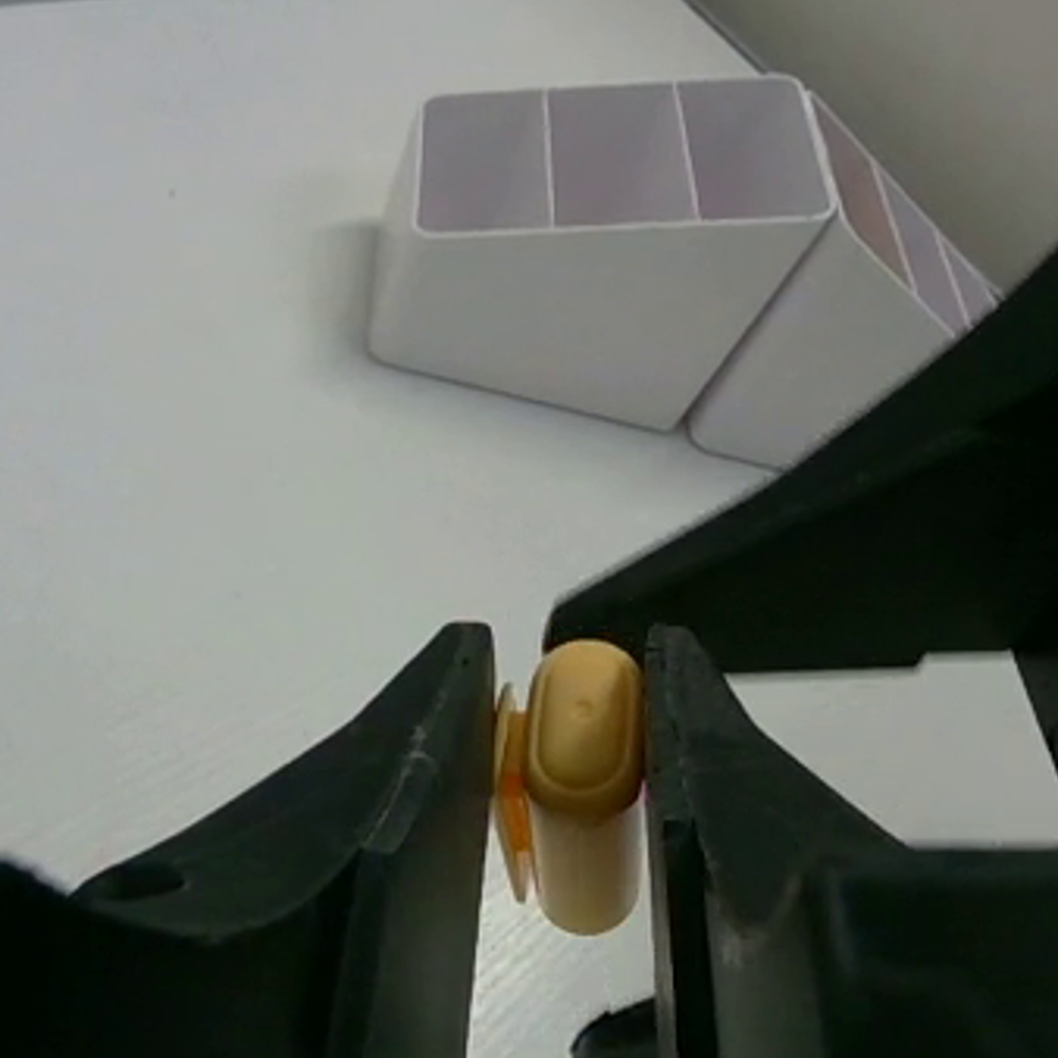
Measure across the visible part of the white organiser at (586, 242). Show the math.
Real size ≈ 13.5 cm
Edge pixels: (600, 89), (600, 414)
Size in the image = 414 - 89 = 325 px
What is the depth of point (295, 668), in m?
0.40
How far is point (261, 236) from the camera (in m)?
0.52
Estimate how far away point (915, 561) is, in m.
0.17
